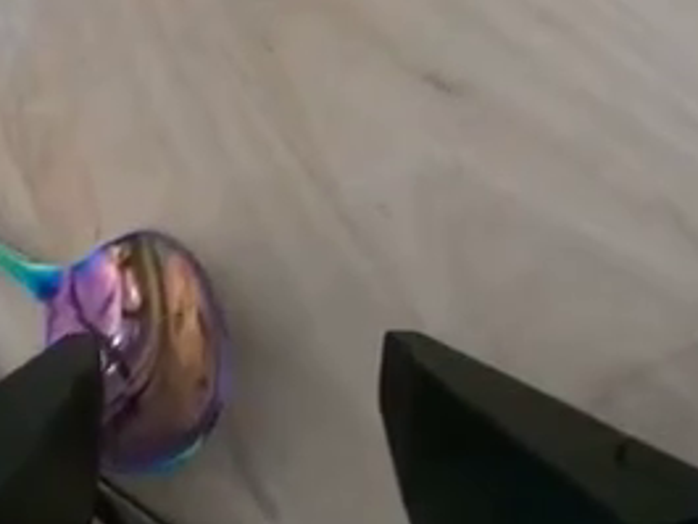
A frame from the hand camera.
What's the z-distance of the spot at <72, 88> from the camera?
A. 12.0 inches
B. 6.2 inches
B.
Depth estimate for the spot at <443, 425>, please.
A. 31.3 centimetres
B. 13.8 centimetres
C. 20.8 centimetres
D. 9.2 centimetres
D.
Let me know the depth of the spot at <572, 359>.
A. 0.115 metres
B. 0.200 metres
A.
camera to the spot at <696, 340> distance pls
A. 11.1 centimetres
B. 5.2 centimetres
A.
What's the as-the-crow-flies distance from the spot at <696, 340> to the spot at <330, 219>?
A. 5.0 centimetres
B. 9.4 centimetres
A.
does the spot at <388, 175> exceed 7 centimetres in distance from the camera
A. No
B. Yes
B.
